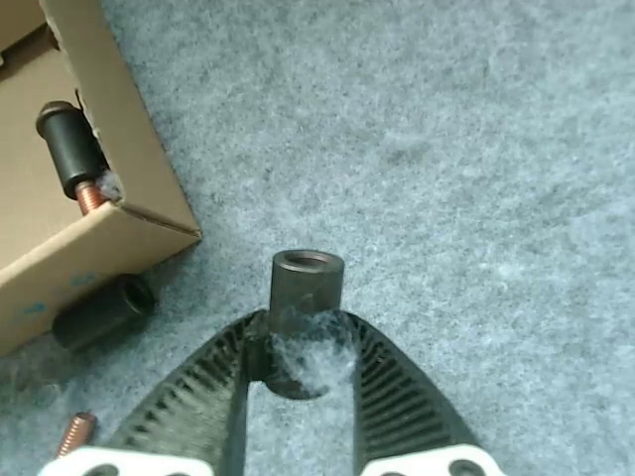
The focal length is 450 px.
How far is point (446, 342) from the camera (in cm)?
15.3
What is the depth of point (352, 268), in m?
0.164
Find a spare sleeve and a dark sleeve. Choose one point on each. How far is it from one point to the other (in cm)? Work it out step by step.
Spare sleeve: at (104, 310), depth ≈ 16.9 cm
Dark sleeve: at (306, 288), depth ≈ 10.7 cm
Gap across the image ≈ 8.0 cm
Depth gap = 16.9 − 10.7 = 6.2 cm
Distance = √(gap across the image² + depth gap²) = √(8.0² + 6.2²) = 10.1 cm
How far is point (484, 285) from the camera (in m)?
0.153
